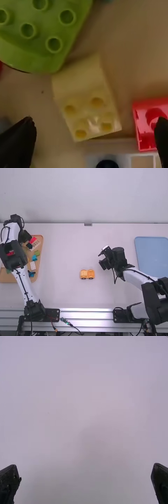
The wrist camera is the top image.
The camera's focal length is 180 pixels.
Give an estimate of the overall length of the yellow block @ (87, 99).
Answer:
2.0 inches
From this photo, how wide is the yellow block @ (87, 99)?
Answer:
1.4 inches
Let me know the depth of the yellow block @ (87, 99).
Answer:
4.3 inches
